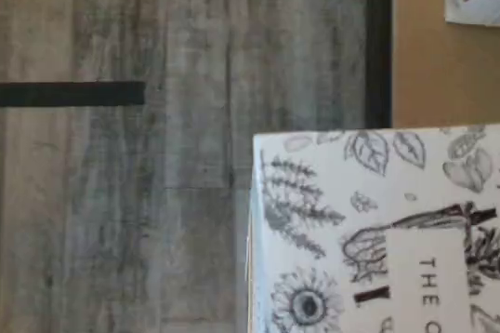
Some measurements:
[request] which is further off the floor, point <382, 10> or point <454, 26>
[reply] Point <454, 26> is higher.
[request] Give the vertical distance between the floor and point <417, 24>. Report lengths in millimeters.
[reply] Its height is 72 millimeters.
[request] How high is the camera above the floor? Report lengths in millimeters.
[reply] The camera is at 417 millimeters.
